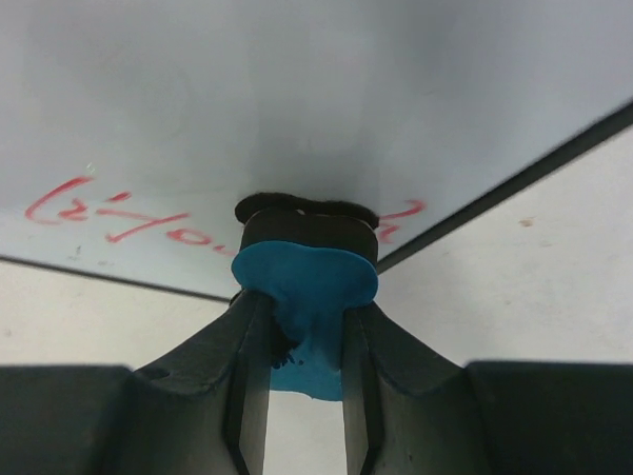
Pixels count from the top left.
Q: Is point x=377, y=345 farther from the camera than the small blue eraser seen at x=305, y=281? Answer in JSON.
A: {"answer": false}
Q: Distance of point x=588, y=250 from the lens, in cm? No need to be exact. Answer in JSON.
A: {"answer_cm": 21}
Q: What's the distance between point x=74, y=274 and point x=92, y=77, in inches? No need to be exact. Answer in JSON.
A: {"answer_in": 6}
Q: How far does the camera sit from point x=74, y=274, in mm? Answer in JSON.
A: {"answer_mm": 209}
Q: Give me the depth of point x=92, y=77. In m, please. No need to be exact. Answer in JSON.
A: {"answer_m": 0.09}
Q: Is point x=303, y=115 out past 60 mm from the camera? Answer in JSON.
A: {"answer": true}
